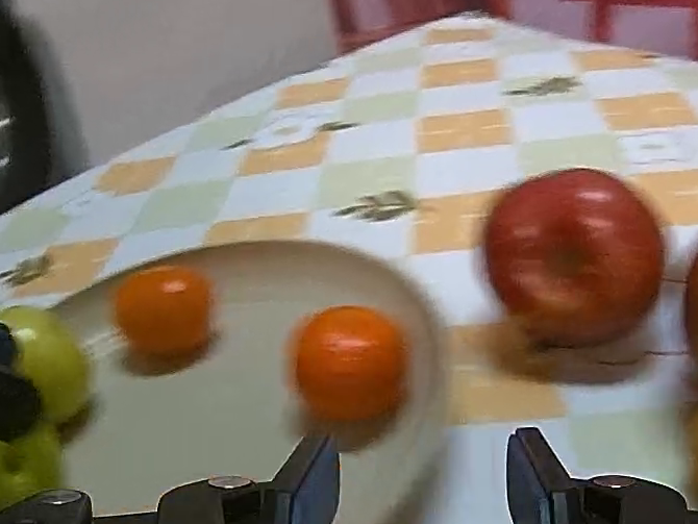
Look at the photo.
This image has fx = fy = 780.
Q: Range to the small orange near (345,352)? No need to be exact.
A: about 24 centimetres
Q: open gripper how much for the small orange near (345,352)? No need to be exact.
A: about 4 centimetres
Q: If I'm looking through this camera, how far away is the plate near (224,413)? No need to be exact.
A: about 27 centimetres
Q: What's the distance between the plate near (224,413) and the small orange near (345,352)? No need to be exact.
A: about 6 centimetres
